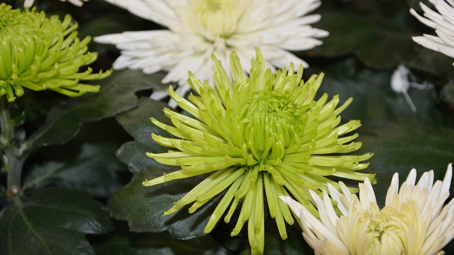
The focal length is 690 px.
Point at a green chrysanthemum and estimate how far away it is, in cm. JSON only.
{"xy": [258, 145], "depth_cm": 30.0}
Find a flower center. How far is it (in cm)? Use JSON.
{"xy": [268, 127], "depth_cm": 29.7}
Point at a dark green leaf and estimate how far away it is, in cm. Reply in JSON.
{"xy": [437, 158], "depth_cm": 35.9}
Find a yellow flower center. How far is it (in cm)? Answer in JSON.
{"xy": [384, 242], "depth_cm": 27.2}
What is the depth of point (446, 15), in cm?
33.4
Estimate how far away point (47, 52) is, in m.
0.34
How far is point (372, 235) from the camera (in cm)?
27.3
